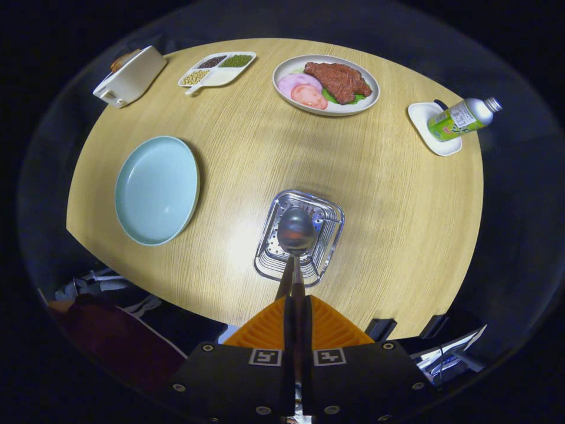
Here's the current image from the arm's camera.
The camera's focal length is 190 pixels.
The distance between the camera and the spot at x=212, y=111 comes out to 30.1 cm.
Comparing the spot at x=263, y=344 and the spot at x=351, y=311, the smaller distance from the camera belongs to the spot at x=263, y=344.
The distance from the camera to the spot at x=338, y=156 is 28.5 cm.
